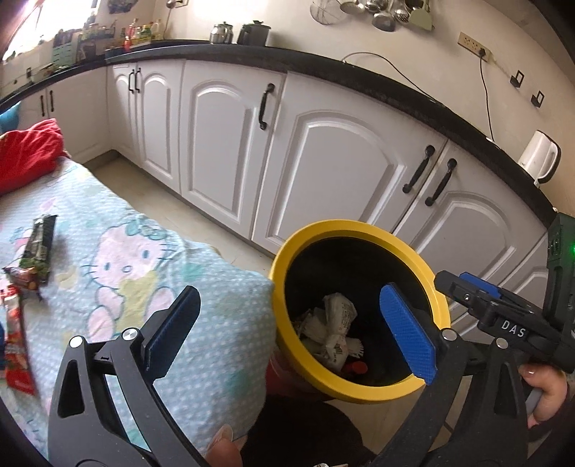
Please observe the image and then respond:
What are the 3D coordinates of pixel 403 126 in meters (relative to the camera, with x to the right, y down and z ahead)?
(0.243, -0.214, 0.379)

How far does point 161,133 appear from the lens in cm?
76.3

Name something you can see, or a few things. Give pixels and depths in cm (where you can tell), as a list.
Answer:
- white cabinets [223, 144]: 63.8 cm
- dark green wrapper [38, 248]
- bed [108, 216]: 17.8 cm
- bin [363, 392]: 16.2 cm
- red wrapper [16, 345]
- red cloth [27, 155]

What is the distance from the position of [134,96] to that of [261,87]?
75.0 cm

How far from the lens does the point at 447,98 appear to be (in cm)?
62.9

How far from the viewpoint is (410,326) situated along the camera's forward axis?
0.075 meters

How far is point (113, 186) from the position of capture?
0.964 m

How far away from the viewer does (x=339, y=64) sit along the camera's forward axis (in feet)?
1.145

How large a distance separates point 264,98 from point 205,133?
0.921 ft

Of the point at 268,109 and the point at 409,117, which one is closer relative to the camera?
the point at 409,117

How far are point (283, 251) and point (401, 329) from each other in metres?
0.200

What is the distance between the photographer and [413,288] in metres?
0.319

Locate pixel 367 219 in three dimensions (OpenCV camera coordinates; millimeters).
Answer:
(206, -25, 543)

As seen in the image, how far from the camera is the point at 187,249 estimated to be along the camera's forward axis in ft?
0.621

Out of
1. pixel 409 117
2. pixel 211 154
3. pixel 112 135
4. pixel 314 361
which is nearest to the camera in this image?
pixel 314 361

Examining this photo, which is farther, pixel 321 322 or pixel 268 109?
pixel 268 109

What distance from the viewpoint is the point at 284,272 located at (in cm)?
25.6

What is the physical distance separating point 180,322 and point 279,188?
1.862 ft
